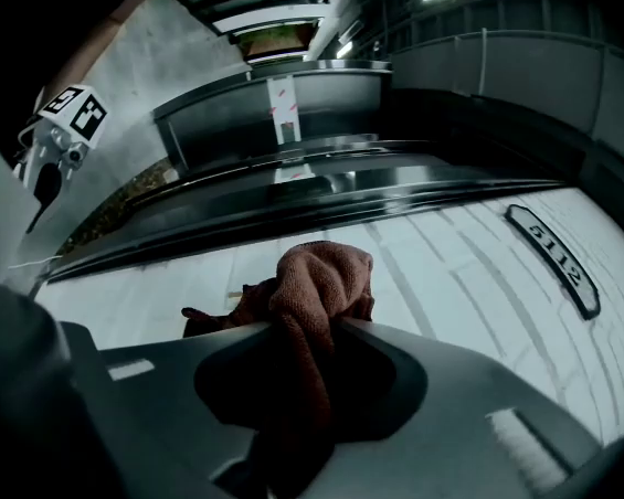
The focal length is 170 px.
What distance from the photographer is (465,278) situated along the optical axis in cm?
15.1

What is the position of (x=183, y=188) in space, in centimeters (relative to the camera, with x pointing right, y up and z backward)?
(-94.2, 43.2, -99.8)

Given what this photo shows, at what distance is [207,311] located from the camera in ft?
0.550

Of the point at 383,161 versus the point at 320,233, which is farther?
the point at 383,161

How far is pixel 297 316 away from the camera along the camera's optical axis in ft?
0.287

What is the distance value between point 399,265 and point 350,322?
121 millimetres

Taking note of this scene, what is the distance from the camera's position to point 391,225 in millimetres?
223

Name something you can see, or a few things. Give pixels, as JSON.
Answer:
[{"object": "long dark plate", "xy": [554, 261]}]

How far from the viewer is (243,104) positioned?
1.313 metres

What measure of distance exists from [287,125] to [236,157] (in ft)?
2.285

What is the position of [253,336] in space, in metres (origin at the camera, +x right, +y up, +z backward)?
(-0.027, -0.041, -0.072)

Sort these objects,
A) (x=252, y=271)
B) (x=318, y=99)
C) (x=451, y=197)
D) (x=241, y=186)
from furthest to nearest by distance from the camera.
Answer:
(x=318, y=99)
(x=241, y=186)
(x=451, y=197)
(x=252, y=271)

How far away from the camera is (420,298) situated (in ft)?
0.492

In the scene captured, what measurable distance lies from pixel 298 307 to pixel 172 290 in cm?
21.3

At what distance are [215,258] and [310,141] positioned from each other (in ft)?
6.292

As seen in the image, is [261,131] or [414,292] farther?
[261,131]

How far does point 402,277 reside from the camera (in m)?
0.169

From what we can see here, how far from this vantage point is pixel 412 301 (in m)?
0.149
